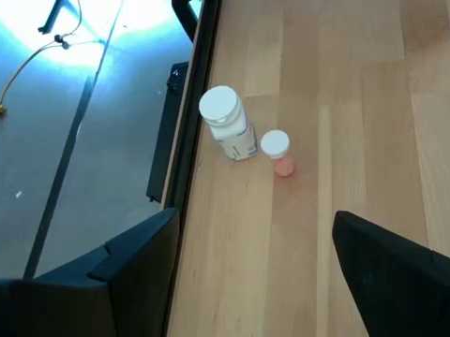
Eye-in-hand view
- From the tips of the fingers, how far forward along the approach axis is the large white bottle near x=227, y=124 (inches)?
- 8in
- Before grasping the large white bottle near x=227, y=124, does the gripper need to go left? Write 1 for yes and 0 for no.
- 1
